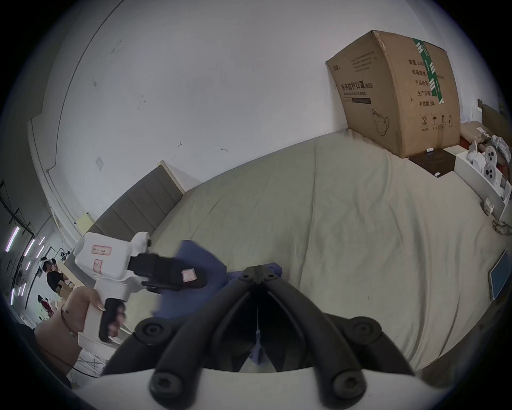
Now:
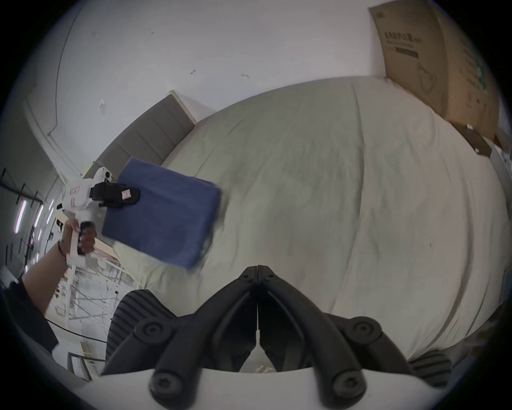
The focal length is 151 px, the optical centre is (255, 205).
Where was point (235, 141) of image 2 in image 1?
[215, 220]
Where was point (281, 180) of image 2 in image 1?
[246, 259]
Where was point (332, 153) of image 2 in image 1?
[286, 232]
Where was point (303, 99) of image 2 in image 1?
[271, 173]
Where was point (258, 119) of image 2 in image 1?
[234, 197]
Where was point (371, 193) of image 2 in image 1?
[313, 264]
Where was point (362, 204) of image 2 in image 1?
[304, 275]
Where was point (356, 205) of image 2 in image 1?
[299, 276]
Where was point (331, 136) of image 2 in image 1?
[287, 215]
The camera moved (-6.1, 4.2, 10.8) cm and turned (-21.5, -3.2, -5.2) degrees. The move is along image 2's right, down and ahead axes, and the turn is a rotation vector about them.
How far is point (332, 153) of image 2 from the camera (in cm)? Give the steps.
In image 1: (286, 232)
Lens distortion: too large to triangulate
Depth ≈ 28.7 cm
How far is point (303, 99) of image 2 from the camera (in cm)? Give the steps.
In image 1: (271, 173)
Lens distortion: too large to triangulate
Depth ≈ 52.8 cm
